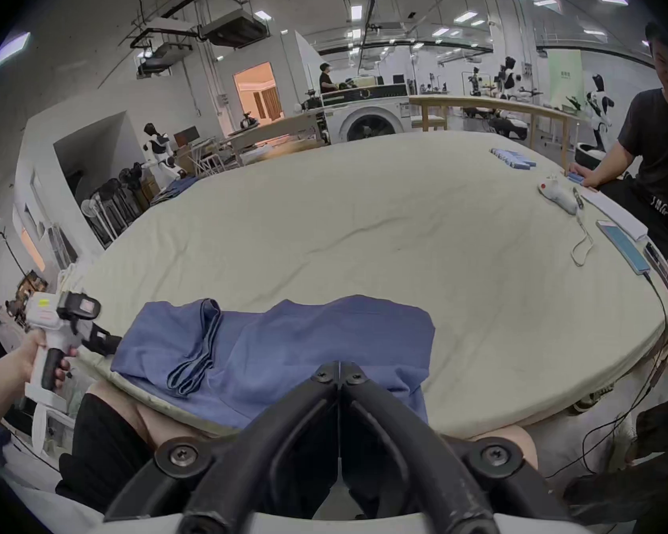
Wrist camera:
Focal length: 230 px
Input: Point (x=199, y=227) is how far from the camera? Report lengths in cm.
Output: That's 55.5 cm.
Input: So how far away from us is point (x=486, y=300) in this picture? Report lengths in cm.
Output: About 22.2 cm.
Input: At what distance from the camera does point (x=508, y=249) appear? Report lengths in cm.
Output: Maybe 26.9 cm.
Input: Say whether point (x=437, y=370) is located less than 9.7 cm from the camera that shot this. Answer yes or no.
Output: No
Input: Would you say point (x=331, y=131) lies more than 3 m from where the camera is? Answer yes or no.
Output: No
